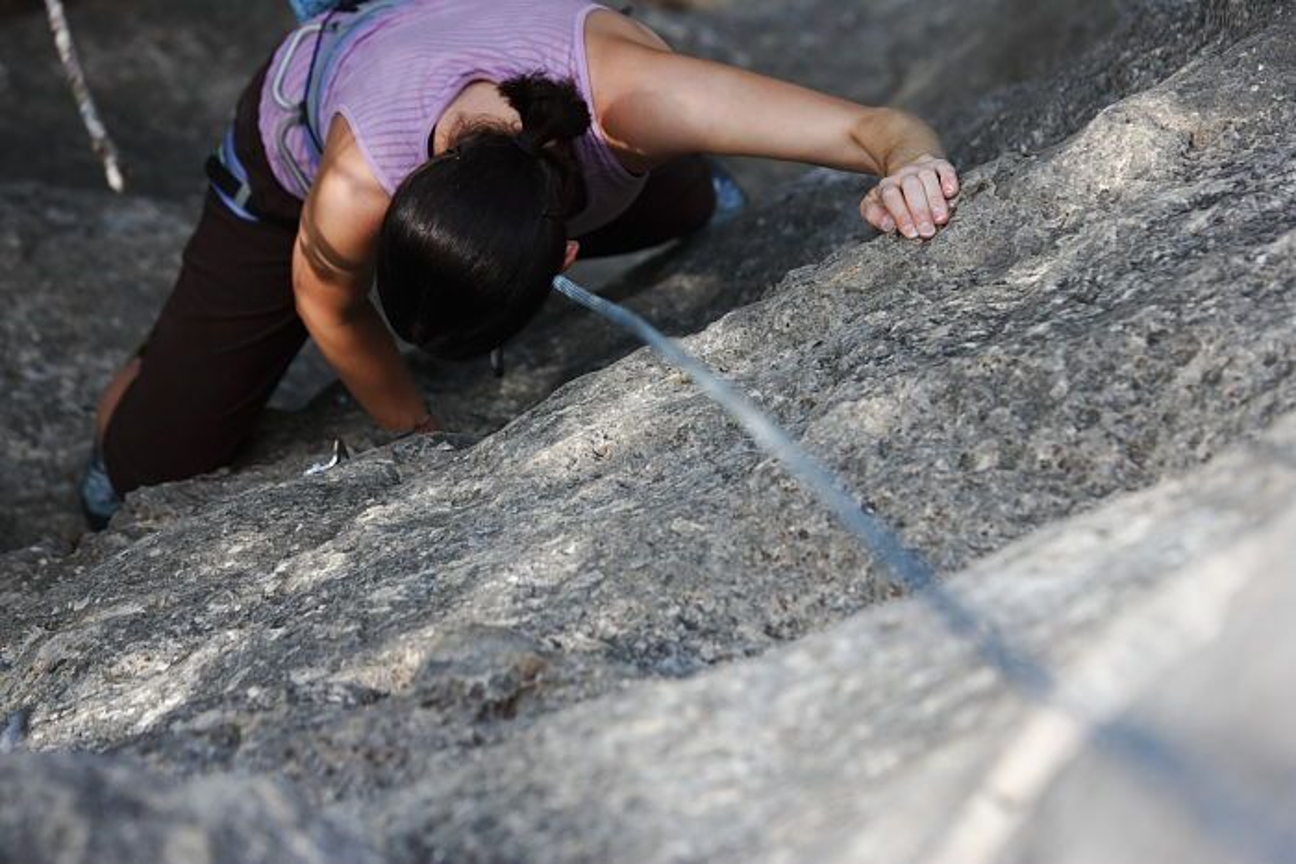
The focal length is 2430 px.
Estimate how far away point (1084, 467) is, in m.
1.98
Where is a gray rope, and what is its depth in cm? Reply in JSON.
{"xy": [769, 443], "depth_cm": 210.8}
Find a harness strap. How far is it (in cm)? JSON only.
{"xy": [232, 180], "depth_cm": 284.1}
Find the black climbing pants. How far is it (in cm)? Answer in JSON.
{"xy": [265, 326], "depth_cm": 289.2}
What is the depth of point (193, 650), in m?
2.17
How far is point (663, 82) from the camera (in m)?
2.42
